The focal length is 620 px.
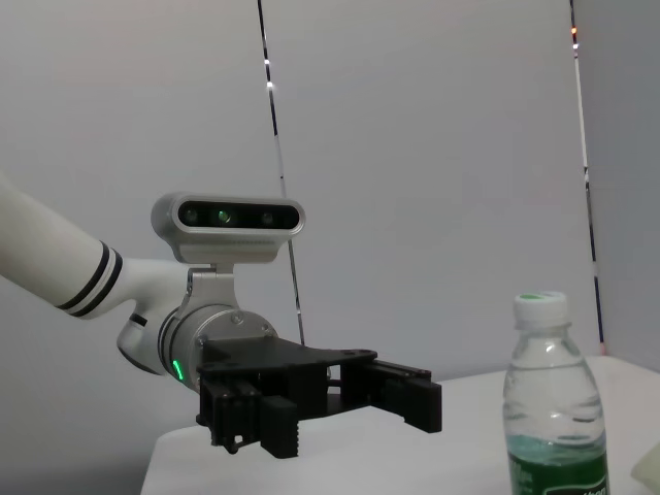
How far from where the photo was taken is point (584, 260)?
865 millimetres

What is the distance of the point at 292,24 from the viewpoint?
2.576ft

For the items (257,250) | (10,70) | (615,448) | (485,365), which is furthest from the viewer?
(485,365)

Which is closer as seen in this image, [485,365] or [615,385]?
[615,385]

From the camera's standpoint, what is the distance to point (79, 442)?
793mm

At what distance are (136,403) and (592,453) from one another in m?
0.591

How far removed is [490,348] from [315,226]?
29.6cm

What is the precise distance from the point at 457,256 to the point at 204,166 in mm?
353

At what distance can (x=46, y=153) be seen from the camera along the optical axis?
2.497ft

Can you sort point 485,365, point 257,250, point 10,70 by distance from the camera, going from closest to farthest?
point 257,250 < point 10,70 < point 485,365

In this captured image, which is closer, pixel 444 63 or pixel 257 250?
pixel 257 250

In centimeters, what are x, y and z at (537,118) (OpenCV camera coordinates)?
(26.7, -17.4, 83.6)

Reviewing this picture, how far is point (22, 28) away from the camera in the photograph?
744mm

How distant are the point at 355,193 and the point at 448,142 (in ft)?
0.459

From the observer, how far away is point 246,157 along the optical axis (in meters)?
0.794

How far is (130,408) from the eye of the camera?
79.7 cm

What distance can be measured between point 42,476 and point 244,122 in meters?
0.513

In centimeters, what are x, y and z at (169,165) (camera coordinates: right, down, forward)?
(-20.9, -10.4, 78.3)

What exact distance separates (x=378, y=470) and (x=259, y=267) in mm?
321

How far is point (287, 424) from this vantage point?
26.9 cm

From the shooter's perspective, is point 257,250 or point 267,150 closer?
point 257,250

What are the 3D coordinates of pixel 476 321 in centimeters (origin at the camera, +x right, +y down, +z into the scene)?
(19.2, 9.9, 85.6)

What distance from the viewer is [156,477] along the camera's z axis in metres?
0.640
